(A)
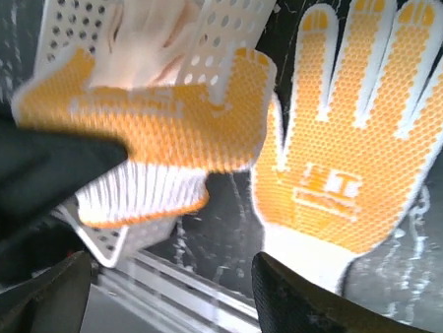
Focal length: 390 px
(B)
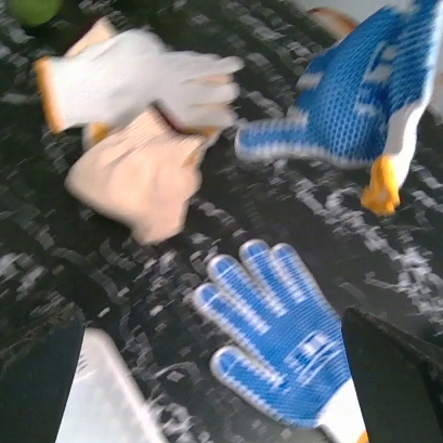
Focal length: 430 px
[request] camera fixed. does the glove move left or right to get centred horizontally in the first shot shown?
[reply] Left.
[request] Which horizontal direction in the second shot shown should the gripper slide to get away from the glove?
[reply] Left.
